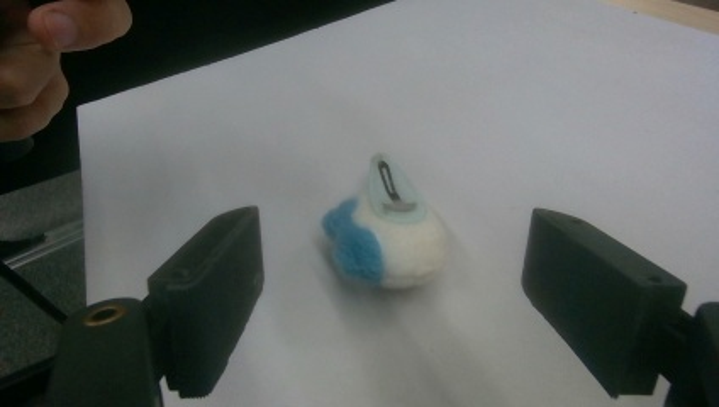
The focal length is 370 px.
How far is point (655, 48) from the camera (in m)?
0.304
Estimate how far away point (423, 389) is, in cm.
15.3
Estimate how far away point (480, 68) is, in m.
0.316
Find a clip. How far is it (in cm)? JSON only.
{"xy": [385, 234], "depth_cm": 16.4}
